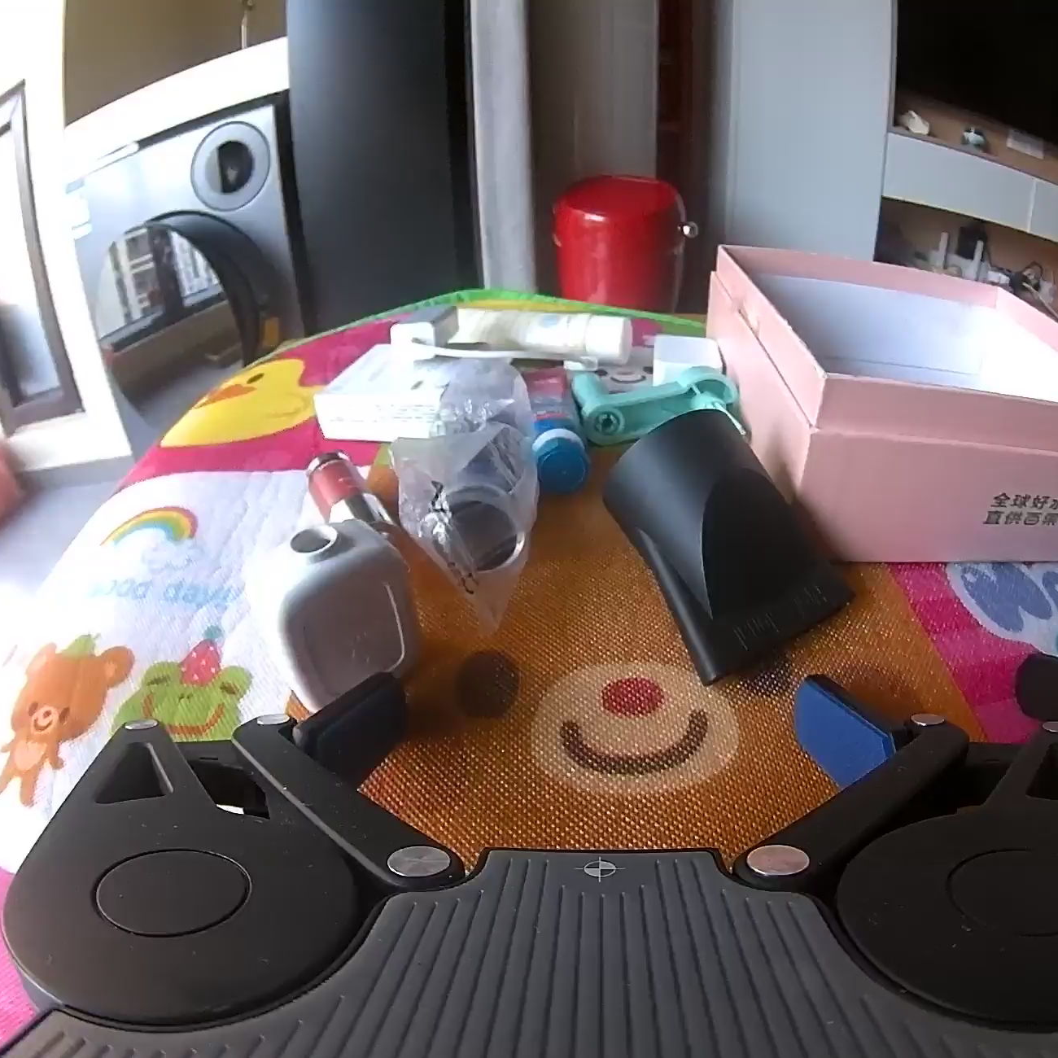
Hit the black hair-dryer nozzle from its right side, as seen in the image: would it move toward the picture's middle?
Yes.
To slide the black hair-dryer nozzle toward the centre of the photo, which side of it should you push on, right or left?
Right.
